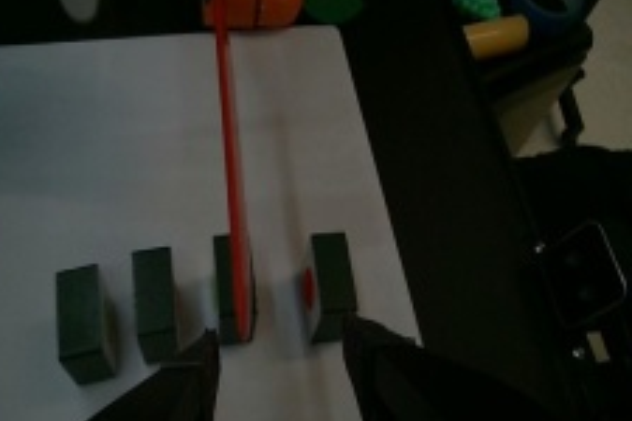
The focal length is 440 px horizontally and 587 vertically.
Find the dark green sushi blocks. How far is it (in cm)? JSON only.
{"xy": [161, 304], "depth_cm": 20.5}
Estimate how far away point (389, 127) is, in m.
0.304
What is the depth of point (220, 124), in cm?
29.0
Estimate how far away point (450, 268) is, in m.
0.264
